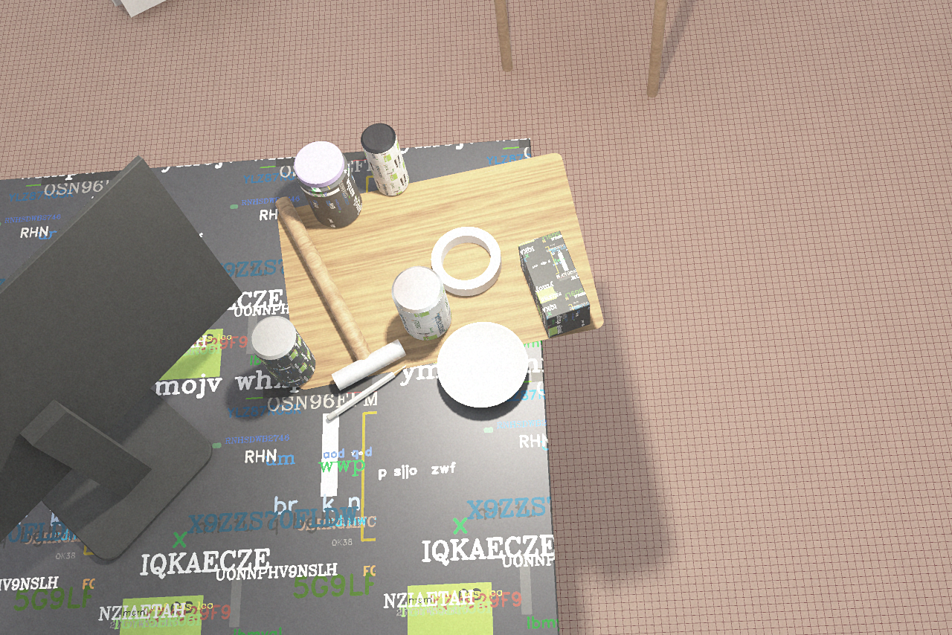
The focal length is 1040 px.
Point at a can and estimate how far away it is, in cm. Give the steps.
Pixel: (282, 351)
Opposite edges: (264, 364), (302, 338)
Size in pixels = sqrt((302 - 264)^2 + (364 - 338)^2) = 46 px
Actual size: about 6.2 cm
Distance from the camera = focal length * actual size / size in pixels = 1040 * 6.2 / 46 = 140.2 cm
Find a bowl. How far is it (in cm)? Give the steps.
Pixel: (482, 364)
Opposite edges: (437, 364), (527, 364)
Size in pixels = 527 - 437 = 90 px
Actual size: about 13.1 cm
Distance from the camera = focal length * actual size / size in pixels = 1040 * 13.1 / 90 = 151.4 cm
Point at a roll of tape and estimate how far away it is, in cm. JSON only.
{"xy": [463, 238], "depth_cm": 159.1}
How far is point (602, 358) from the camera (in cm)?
235.4
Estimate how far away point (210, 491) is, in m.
1.489
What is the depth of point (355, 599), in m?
1.409
